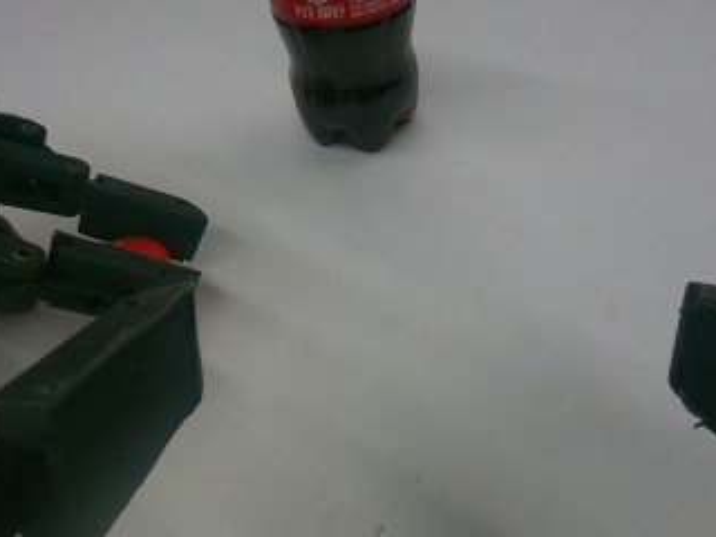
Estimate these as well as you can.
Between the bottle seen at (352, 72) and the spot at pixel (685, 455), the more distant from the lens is the bottle seen at (352, 72).
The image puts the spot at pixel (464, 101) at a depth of 0.26 m.
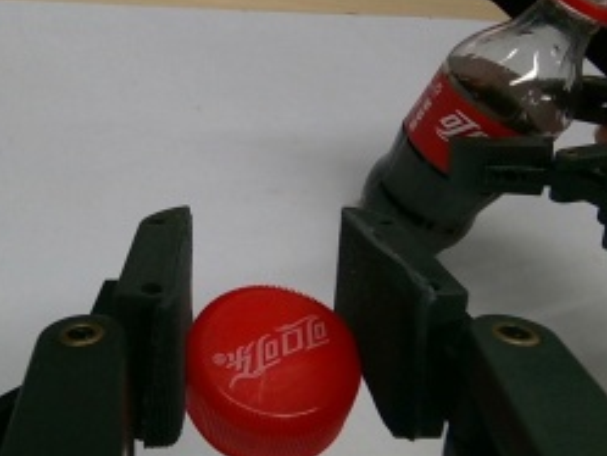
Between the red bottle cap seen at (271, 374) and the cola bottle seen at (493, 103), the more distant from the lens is the cola bottle.
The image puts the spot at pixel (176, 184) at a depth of 0.28 m.
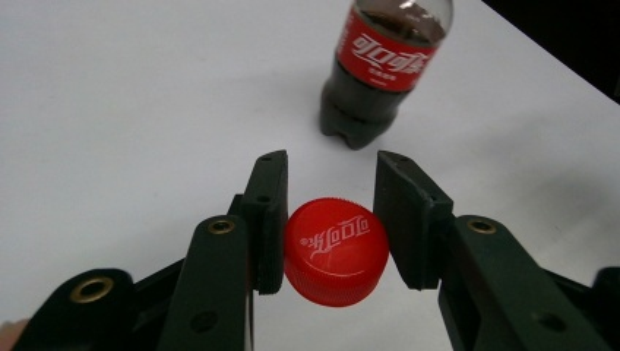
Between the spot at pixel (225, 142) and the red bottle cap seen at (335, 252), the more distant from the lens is the spot at pixel (225, 142).
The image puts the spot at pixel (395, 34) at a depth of 0.18 m.
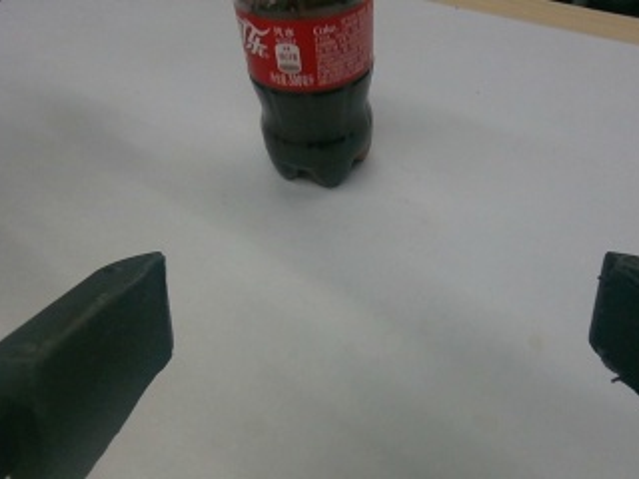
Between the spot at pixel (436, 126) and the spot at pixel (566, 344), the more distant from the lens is the spot at pixel (436, 126).
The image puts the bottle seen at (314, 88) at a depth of 0.20 m.
